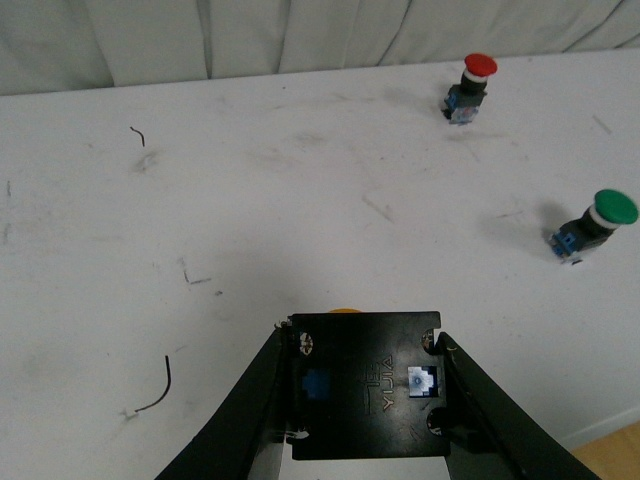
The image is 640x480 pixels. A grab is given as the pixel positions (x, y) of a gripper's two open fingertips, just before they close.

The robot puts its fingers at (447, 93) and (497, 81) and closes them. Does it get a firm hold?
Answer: Yes

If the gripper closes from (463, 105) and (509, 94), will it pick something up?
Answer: No

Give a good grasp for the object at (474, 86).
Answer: [[446, 89], [495, 82]]

